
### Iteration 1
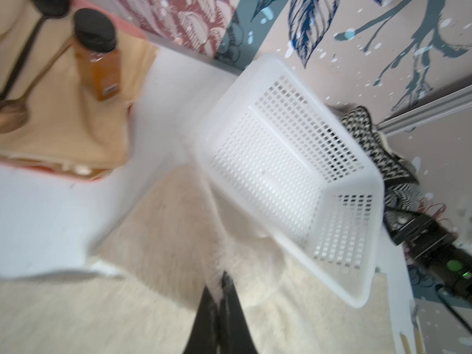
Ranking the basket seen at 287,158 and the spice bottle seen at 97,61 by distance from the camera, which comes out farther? the basket
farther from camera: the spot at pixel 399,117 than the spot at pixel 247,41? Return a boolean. true
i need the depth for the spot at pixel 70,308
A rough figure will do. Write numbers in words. twenty-two centimetres
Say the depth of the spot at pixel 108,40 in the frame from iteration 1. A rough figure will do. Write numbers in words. twenty-one centimetres
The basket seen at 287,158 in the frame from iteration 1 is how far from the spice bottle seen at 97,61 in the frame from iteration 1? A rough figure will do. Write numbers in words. thirty-eight centimetres

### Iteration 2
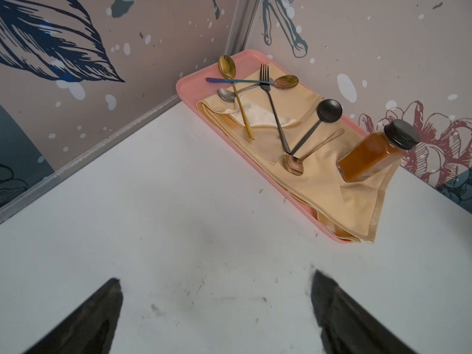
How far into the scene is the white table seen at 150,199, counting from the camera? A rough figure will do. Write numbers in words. twenty-five centimetres
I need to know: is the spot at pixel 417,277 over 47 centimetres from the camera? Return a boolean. false
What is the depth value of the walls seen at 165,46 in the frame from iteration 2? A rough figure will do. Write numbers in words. thirty-two centimetres
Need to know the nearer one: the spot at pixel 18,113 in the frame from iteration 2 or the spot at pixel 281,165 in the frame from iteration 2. the spot at pixel 18,113 in the frame from iteration 2
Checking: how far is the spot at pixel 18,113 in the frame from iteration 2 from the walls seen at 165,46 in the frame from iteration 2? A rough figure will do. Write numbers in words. twenty-two centimetres
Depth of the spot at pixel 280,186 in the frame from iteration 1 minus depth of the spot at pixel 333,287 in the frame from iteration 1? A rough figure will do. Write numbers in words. thirteen centimetres
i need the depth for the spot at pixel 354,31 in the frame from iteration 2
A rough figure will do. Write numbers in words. forty centimetres
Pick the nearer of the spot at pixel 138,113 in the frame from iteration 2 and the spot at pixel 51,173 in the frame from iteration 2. the spot at pixel 51,173 in the frame from iteration 2
